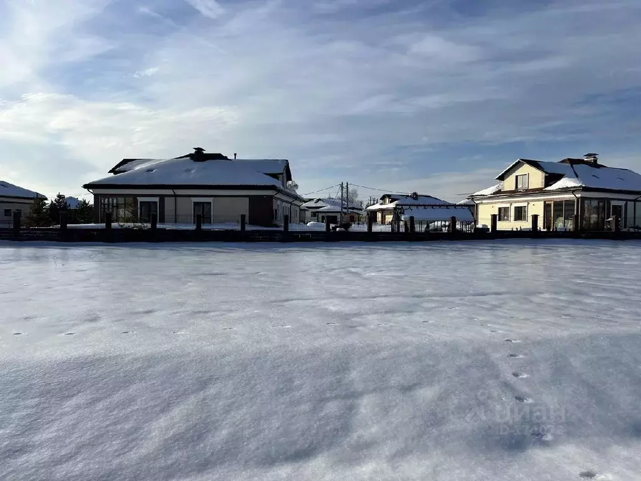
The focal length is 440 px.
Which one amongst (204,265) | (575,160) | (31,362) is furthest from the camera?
(575,160)

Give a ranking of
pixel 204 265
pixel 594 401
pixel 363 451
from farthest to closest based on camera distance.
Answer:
pixel 204 265, pixel 594 401, pixel 363 451

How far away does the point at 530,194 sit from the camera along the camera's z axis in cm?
3184

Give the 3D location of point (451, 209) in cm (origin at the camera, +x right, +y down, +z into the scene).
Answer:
(1726, -408, 5753)

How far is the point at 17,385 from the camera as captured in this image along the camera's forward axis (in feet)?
9.61

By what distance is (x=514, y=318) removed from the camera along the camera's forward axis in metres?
4.77

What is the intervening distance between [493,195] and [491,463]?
116 feet

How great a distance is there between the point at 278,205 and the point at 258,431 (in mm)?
29071

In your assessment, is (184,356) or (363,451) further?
(184,356)

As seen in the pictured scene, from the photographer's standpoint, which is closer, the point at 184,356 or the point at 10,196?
the point at 184,356

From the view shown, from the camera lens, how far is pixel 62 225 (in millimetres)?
18688

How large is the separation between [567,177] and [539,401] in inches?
1272

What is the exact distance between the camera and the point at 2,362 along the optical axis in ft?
10.9

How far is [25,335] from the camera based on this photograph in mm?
4039

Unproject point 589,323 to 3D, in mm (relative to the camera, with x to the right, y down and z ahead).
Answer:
(2777, 857, 4516)

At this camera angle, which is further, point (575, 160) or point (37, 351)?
point (575, 160)

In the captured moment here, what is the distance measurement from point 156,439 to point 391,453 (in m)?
1.24

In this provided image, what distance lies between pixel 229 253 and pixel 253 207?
14.2 meters

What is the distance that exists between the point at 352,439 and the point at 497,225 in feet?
119

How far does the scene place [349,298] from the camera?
6023mm

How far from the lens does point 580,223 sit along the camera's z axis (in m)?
27.3

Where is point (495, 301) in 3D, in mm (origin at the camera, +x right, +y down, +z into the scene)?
(2317, 808, 5789)

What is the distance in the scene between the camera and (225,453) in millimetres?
2230
